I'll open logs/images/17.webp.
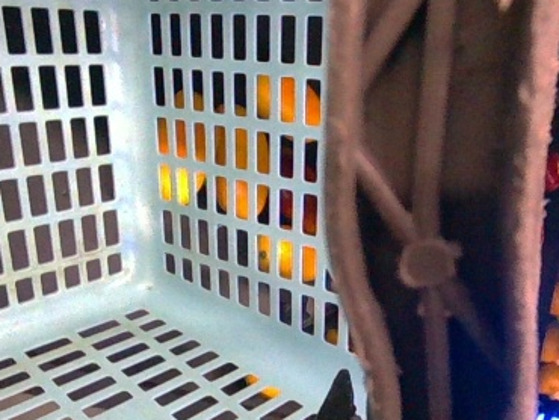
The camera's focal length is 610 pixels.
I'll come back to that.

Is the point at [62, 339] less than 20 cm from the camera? no
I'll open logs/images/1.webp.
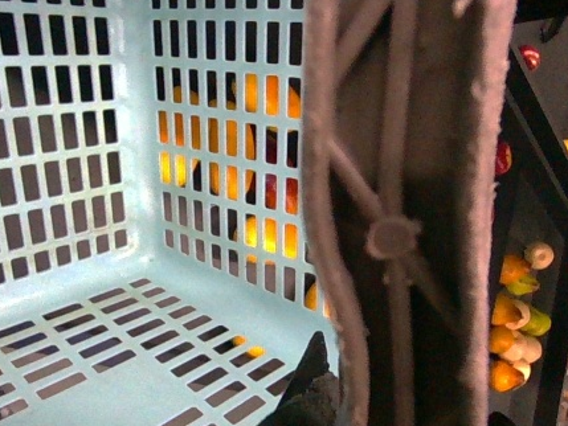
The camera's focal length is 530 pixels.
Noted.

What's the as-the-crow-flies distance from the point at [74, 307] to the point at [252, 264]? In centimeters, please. 11.4 cm
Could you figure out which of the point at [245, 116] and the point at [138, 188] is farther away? the point at [138, 188]
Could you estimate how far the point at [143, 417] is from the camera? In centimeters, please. 25.8 cm
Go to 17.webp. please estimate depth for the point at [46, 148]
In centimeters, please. 32.6 cm
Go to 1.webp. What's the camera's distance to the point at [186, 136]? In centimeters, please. 33.3 cm
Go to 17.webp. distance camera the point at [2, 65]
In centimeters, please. 30.3 cm
